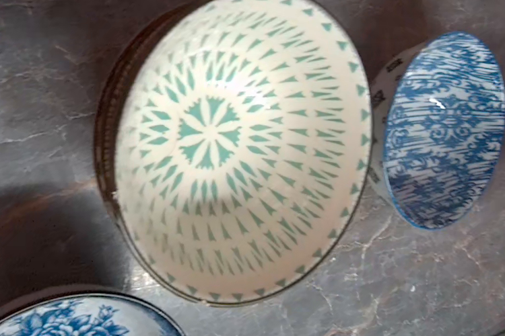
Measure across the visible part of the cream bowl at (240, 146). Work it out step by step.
Actual size ≈ 11.3 cm
Edges: (193, 4), (282, 291)
Size in pixels = √((282 − 193)² + (291 − 4)²) = 300 px
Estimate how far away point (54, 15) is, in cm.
21.1
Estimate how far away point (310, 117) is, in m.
0.217
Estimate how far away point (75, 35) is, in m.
0.217
